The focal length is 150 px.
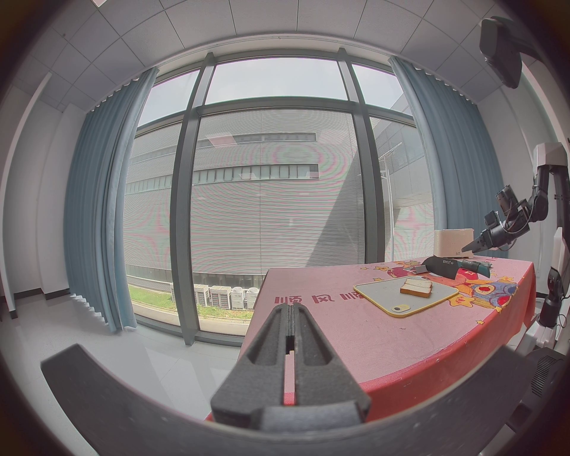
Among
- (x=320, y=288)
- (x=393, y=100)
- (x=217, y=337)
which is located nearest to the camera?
(x=320, y=288)

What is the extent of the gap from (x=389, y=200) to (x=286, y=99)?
3.775ft

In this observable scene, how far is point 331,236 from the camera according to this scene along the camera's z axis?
1.11 metres

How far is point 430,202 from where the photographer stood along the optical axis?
107.0 cm

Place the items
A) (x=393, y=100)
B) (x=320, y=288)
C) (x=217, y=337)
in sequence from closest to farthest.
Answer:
(x=320, y=288), (x=217, y=337), (x=393, y=100)

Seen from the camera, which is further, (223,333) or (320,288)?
(223,333)

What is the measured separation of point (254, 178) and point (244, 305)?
0.96m

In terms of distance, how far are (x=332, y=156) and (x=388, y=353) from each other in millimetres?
1220

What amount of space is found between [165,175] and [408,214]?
202.6cm

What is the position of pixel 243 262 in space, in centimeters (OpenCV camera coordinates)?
(-31.3, 26.8, 109.6)

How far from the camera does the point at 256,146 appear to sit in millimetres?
1104

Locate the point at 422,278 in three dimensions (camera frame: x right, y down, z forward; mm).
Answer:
(450, 175, 407)

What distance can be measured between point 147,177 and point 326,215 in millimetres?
1548

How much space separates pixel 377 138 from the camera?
1.10 meters

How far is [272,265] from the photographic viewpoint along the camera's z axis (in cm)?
109.8

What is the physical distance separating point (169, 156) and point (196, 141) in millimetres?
262

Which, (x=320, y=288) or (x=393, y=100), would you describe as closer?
(x=320, y=288)

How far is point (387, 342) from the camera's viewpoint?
0.581 ft

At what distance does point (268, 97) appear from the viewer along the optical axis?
1034 mm

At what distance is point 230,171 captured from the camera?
110.0 centimetres

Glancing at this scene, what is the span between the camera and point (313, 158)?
111.4 cm

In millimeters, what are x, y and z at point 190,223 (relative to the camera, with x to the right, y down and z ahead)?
(-749, -17, 1093)
